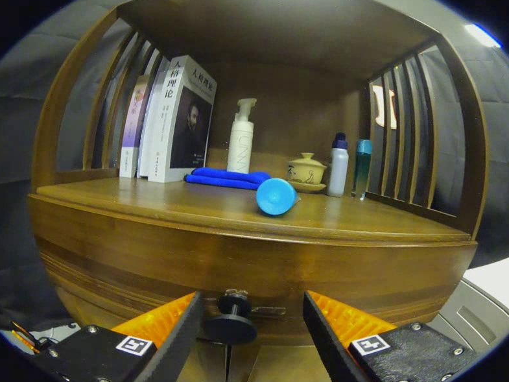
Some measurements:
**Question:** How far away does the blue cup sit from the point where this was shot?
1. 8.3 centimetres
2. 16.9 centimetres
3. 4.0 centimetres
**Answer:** 2.

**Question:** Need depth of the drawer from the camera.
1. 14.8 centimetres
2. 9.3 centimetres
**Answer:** 1.

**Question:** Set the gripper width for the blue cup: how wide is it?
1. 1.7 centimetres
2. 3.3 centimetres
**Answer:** 2.

